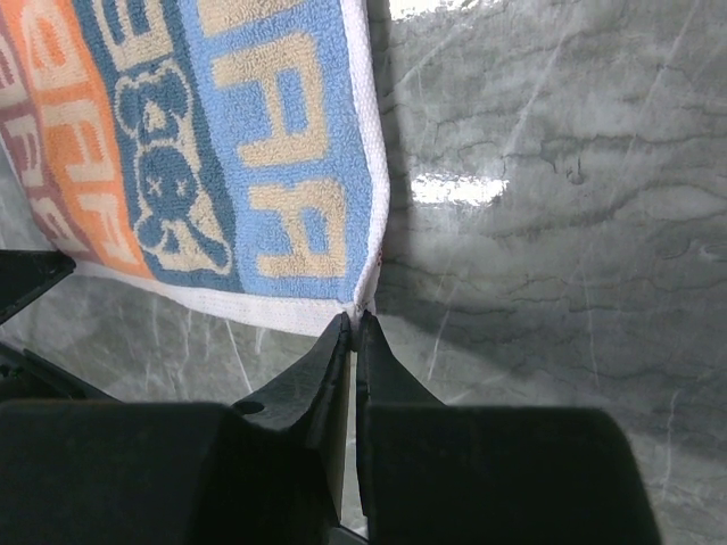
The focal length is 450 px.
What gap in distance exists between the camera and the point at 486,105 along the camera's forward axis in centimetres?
11.2

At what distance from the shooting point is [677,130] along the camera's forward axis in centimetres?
9.2

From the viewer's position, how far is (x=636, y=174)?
100mm

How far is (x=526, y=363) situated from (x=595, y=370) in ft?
0.064

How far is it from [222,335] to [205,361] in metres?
0.033

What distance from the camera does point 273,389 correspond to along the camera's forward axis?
0.086 meters

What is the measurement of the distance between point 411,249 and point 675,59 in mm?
81

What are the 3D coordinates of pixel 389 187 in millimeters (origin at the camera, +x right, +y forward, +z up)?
(8, 134, 26)

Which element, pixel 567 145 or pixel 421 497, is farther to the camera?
pixel 567 145

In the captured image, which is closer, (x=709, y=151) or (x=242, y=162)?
(x=709, y=151)

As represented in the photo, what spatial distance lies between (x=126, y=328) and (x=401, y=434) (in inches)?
12.15

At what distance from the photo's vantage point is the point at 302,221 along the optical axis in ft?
0.502

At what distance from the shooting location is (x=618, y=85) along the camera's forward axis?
0.095 m

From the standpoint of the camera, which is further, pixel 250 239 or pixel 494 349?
pixel 250 239

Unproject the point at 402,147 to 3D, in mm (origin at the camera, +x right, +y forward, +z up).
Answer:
(11, 130, 36)

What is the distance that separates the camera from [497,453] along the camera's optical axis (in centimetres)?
3.1

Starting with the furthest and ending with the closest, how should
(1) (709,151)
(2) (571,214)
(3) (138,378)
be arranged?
(3) (138,378)
(2) (571,214)
(1) (709,151)

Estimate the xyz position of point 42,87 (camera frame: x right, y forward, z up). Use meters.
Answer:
(-0.150, 0.210, 0.087)

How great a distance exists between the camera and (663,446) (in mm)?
122

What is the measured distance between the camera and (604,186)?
0.342ft

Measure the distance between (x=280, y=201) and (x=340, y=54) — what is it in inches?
2.10

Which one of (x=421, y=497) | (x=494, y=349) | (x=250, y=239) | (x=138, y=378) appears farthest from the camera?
(x=138, y=378)

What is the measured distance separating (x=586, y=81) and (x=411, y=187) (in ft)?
0.174
